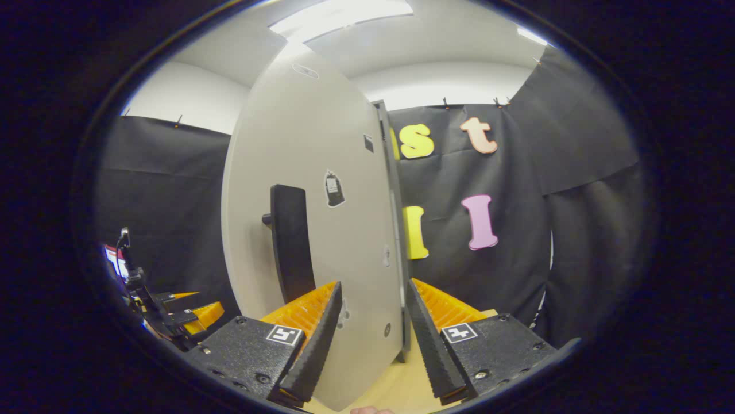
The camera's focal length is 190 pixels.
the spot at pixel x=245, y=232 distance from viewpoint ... 0.129 m
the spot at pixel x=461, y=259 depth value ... 0.752 m
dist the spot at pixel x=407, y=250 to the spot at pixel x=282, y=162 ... 0.343 m
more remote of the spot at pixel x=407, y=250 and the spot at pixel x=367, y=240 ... the spot at pixel x=407, y=250
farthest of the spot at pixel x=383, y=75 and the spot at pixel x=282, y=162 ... the spot at pixel x=383, y=75
